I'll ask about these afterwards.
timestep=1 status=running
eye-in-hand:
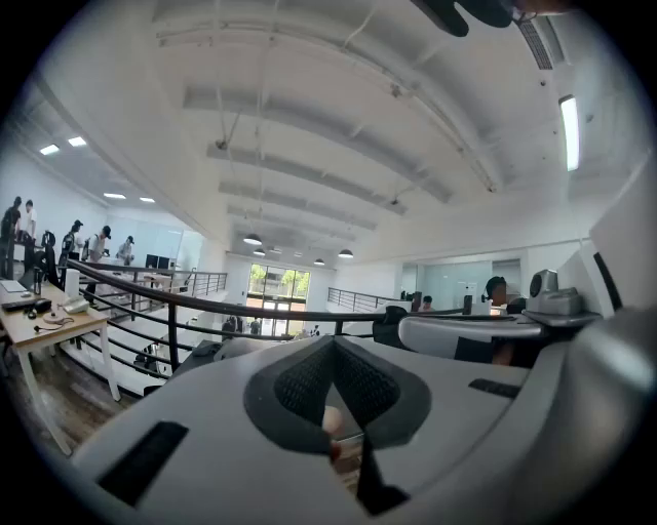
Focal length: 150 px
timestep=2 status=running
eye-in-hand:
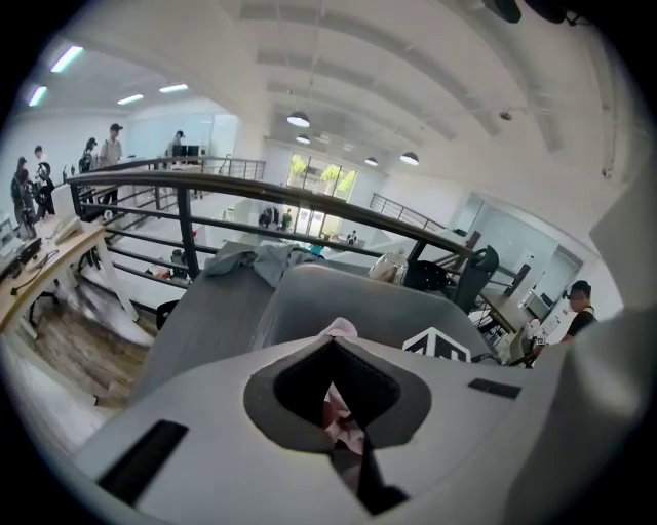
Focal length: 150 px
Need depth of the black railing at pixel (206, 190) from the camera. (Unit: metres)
Approximately 0.57 meters.
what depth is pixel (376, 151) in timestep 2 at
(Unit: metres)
It's 5.23 meters away.
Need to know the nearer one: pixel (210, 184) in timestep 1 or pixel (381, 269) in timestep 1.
Looks like pixel (210, 184) in timestep 1.
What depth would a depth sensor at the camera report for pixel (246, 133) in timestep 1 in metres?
It's about 2.21 meters away.
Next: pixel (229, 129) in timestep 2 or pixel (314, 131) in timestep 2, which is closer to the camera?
The closer one is pixel (229, 129) in timestep 2.
